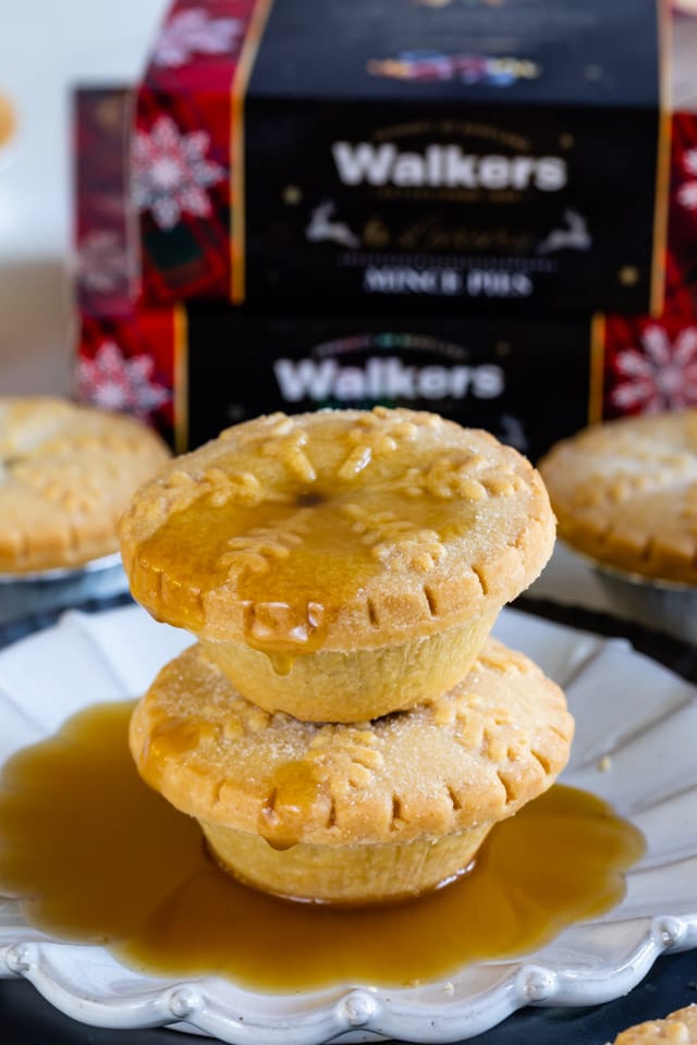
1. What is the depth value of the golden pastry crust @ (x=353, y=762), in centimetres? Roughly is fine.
33 centimetres
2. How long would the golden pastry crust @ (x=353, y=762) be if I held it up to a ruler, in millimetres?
68 millimetres
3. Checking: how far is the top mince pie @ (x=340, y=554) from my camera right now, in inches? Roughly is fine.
13 inches
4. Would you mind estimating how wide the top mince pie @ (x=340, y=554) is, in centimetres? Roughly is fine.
7 centimetres
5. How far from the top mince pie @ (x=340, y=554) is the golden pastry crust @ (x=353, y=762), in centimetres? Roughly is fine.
3 centimetres
